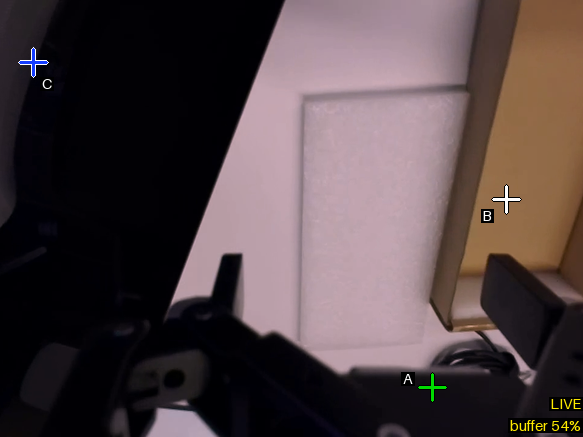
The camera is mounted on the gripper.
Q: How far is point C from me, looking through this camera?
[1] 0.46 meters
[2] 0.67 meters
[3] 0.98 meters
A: [1]
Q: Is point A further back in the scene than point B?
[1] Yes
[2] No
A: [2]
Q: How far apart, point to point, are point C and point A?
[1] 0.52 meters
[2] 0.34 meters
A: [1]
